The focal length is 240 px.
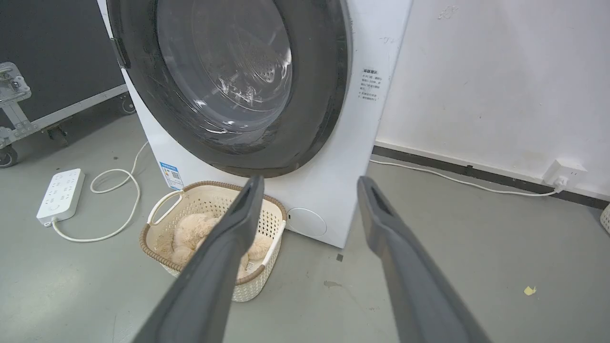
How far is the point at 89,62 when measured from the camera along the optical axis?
968mm

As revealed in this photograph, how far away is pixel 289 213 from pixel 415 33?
26.99 inches

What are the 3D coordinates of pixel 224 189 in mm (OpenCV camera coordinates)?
(-213, 58, 636)

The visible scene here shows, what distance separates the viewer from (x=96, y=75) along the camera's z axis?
3.304 ft

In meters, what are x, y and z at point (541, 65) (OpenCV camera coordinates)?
(0.709, -0.306, 0.662)

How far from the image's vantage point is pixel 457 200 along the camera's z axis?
83.7 cm

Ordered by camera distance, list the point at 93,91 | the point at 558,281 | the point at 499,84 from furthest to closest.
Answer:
the point at 93,91
the point at 499,84
the point at 558,281

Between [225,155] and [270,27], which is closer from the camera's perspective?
[270,27]

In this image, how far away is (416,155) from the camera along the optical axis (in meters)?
0.97

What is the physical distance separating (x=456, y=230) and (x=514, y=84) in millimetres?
498

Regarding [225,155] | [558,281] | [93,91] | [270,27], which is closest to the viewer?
[270,27]

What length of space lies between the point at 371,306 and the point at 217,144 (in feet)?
1.71

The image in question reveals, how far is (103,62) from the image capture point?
1018mm

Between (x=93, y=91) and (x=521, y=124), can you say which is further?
(x=93, y=91)

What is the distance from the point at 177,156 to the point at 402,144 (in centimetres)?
83.0

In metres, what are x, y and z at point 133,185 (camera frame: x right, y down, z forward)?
(-0.608, 0.062, 0.829)

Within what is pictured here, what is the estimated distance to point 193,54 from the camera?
0.50 metres

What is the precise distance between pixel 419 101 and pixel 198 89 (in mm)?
736

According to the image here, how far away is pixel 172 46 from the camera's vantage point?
484 mm

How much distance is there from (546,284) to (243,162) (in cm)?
85.6

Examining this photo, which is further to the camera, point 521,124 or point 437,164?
point 437,164

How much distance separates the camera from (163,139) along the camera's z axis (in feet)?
2.09

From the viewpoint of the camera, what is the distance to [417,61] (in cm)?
78.0
